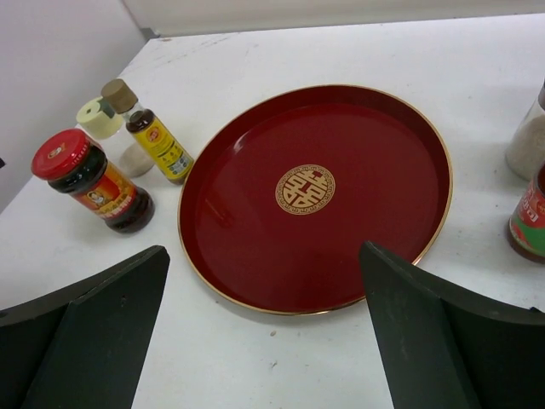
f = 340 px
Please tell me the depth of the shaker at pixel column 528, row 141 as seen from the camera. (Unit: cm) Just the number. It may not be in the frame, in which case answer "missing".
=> 29.6
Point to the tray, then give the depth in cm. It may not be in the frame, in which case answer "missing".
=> column 375, row 153, 38.6 centimeters
